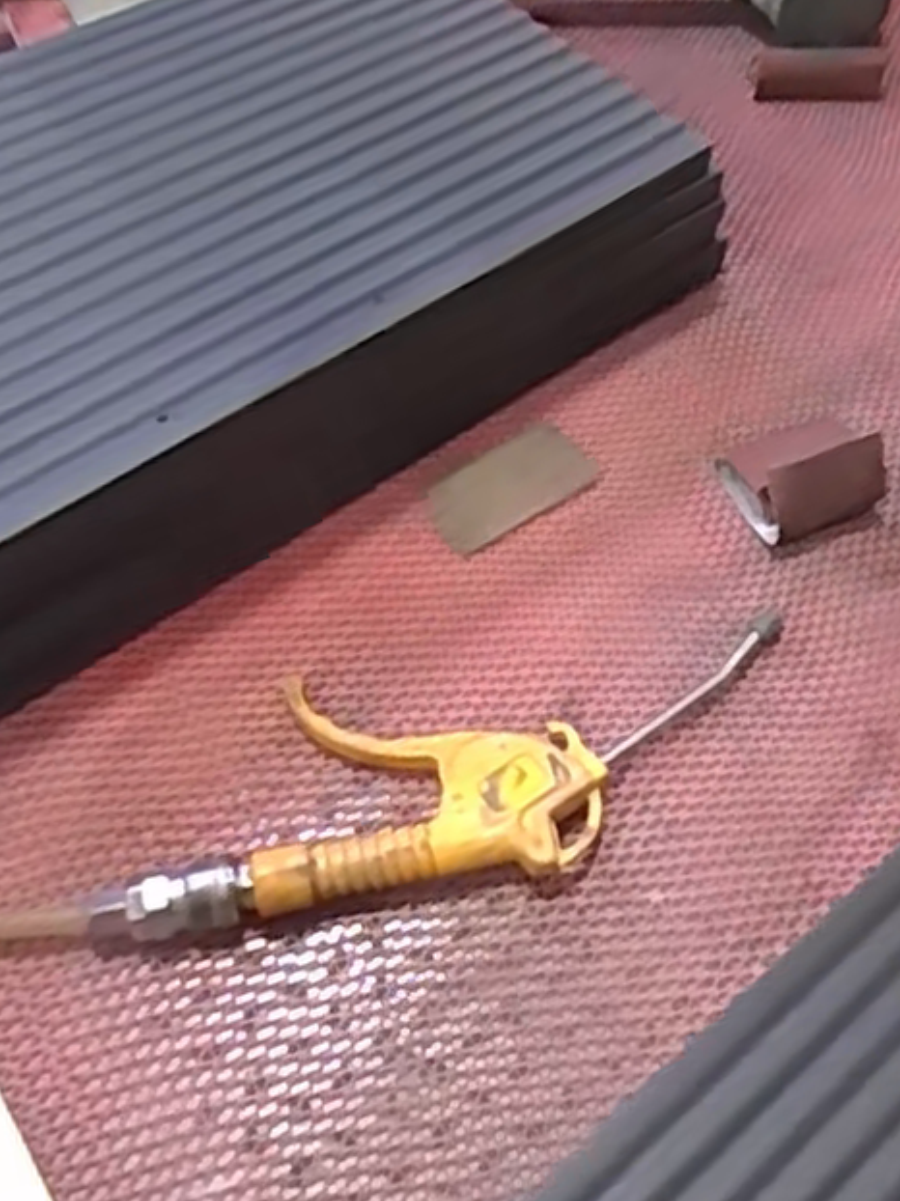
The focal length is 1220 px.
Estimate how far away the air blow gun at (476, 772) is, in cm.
44.8
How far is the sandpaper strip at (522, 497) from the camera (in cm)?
53.3
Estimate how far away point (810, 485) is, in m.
0.502
